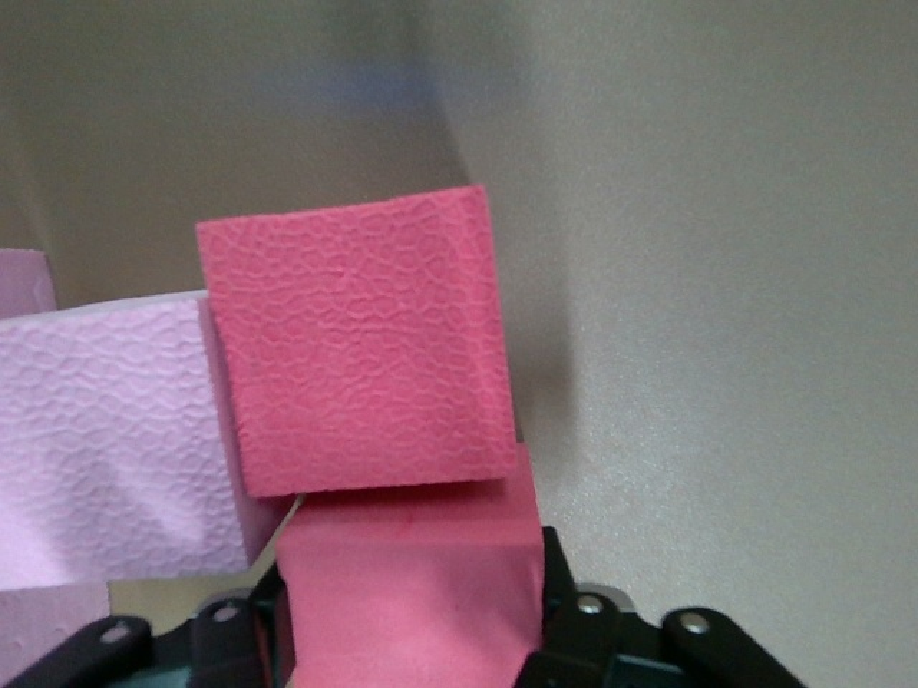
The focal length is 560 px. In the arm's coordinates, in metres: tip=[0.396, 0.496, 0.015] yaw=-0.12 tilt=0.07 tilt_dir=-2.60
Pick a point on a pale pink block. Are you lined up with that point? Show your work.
Pale pink block: pixel (416, 581)
Where the gripper would land: (425, 548)
Gap right in the image ≈ 0.003 m
Gap up in the image ≈ 0.014 m (measured parallel to the ground, though from here the point appears below the landing spot)
Image right, in the arm's axes = (cos(yaw), sin(yaw)) = (cos(-0.12), sin(-0.12)) = (0.993, -0.120)
Image up, in the arm's axes = (-sin(yaw), cos(yaw)) = (0.120, 0.993)
Move = gap right · image right + gap up · image up = 0.003 · (0.993, -0.120) + 0.014 · (0.120, 0.993) = (0.005, 0.014) m
New position = tip + move = (0.396, 0.496) + (0.005, 0.014) = (0.401, 0.510) m
Distance to move = √(0.005² + 0.014²) = 0.015 m
Lined up (within 0.02 m)? 0.015 < 0.02, so yes
